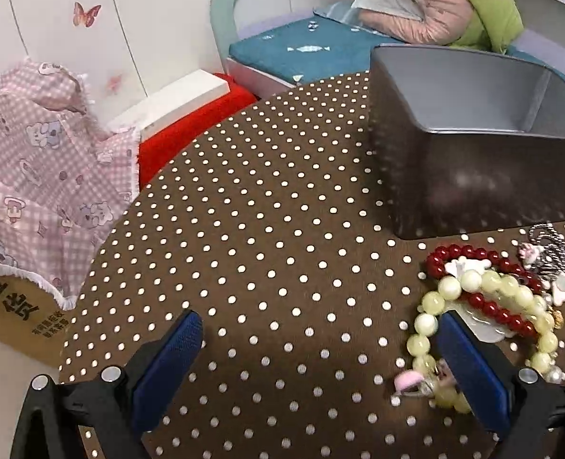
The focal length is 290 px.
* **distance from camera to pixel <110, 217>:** 0.824 m
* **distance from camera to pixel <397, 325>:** 0.116 m
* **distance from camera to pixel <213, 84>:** 0.986 m
